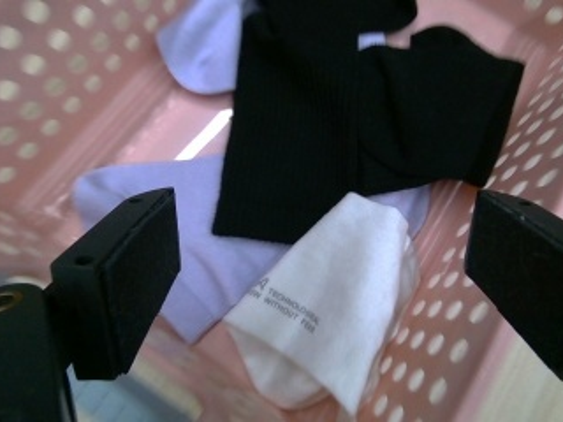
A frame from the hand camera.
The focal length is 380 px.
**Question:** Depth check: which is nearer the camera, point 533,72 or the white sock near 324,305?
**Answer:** the white sock near 324,305

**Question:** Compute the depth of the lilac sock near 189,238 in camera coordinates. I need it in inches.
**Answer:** around 7.7 in

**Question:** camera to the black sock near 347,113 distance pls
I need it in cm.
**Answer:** around 19.8 cm

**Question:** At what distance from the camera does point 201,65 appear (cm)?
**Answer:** around 21.1 cm

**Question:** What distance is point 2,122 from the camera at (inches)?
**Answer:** around 6.5 in

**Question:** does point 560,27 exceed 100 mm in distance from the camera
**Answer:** yes

